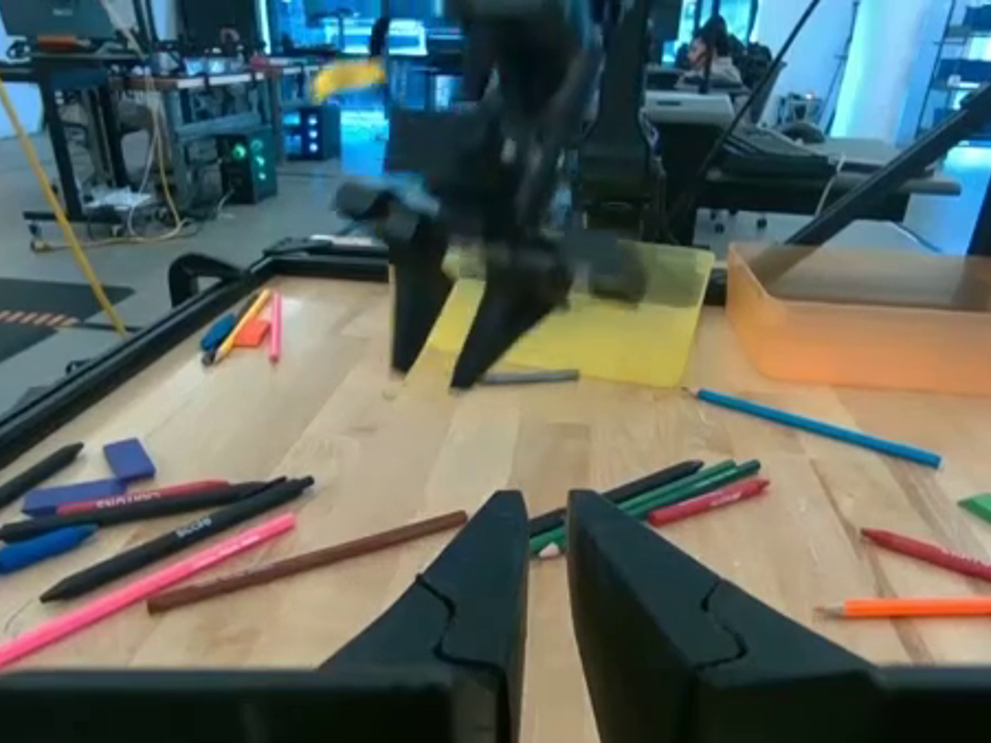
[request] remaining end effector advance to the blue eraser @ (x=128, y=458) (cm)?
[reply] 29 centimeters
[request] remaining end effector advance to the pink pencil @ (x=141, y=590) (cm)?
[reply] 18 centimeters
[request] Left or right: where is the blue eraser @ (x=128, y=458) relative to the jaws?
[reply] left
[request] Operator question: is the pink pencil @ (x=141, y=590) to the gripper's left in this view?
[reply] yes
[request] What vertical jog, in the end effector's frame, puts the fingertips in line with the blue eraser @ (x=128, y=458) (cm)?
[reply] 12 centimeters down
